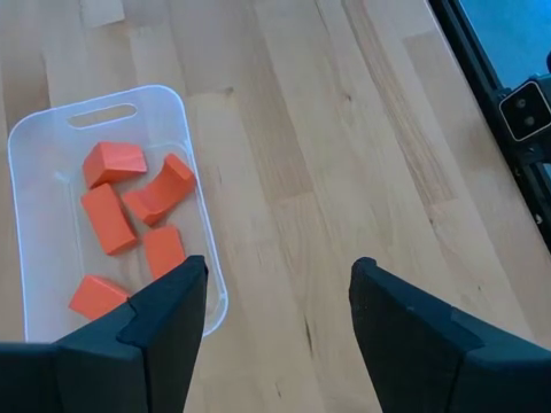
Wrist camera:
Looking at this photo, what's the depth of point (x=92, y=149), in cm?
About 33.6 centimeters.
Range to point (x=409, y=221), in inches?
About 14.1 inches.
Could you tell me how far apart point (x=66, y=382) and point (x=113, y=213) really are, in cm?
About 31.5 centimeters.
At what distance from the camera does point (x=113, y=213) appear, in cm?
About 32.4 centimeters.
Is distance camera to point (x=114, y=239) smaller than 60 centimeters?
Yes.
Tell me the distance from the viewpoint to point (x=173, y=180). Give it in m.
About 0.331 meters.
